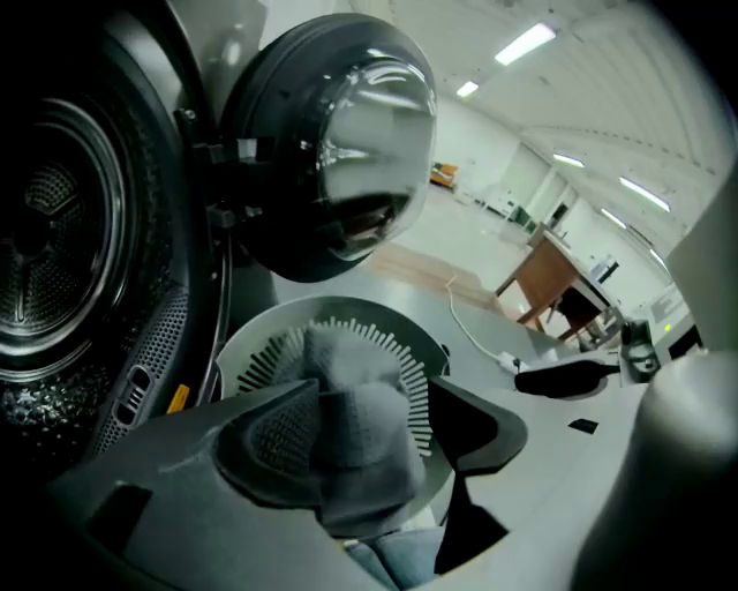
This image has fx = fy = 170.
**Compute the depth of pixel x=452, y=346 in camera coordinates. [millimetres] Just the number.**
628

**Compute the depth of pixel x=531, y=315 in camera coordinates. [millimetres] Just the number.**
821

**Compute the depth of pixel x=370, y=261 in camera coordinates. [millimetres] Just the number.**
1002

